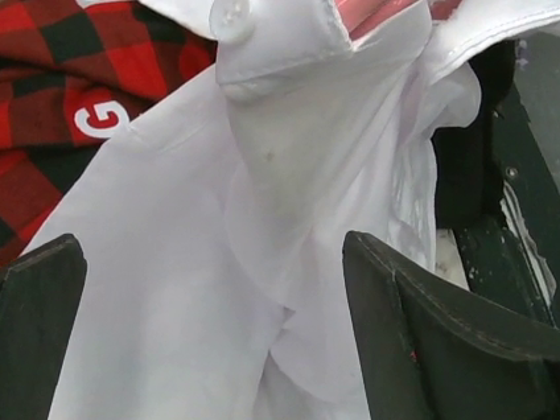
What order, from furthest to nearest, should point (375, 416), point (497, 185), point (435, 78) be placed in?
point (497, 185) → point (435, 78) → point (375, 416)

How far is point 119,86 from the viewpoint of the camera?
341mm

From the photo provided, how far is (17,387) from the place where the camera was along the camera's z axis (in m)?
0.10

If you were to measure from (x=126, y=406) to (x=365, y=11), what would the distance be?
280 millimetres

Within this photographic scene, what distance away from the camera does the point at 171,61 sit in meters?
0.38

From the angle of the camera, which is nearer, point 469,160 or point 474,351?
point 474,351

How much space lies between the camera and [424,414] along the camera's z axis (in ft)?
0.30

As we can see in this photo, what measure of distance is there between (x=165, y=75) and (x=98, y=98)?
0.05m

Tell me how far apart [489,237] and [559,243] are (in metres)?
0.07

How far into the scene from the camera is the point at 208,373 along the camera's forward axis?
1.068 feet

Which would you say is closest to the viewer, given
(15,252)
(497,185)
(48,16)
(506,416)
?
(506,416)

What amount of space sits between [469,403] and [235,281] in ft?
0.78

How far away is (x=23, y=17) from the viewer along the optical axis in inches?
13.20

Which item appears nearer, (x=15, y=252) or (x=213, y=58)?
(x=15, y=252)

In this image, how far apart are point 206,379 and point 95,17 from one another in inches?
10.07

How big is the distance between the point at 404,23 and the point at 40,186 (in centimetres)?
26.2

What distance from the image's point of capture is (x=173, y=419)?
32.3 cm

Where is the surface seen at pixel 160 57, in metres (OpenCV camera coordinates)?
(-0.087, -0.111, 0.365)

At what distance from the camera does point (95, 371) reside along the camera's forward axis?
0.989 feet

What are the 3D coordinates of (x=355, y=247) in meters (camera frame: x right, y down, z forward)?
(0.020, 0.010, 0.139)

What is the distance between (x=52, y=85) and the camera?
12.60 inches

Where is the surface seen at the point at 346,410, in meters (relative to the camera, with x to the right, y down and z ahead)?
(0.042, 0.128, 0.344)

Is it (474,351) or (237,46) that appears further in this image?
(237,46)
